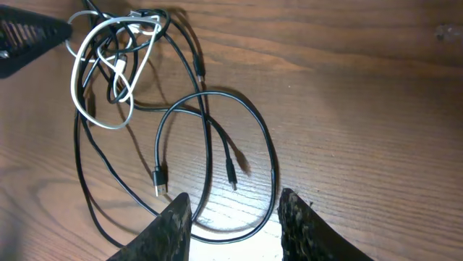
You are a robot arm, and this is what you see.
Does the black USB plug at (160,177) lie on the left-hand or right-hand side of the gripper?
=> Left.
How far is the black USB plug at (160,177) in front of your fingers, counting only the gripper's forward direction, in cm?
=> Roughly 16.0 cm ahead of the tips.
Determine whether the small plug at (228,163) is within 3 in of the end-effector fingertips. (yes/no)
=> No
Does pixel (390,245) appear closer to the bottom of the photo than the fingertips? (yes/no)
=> Yes.
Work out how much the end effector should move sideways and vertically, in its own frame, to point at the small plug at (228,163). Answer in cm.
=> You'd move 0.1 cm left and 7.1 cm down.
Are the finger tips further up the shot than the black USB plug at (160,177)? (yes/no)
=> No.
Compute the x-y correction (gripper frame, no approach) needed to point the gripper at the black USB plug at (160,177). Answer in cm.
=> Shift 8.4 cm left and 9.9 cm down.
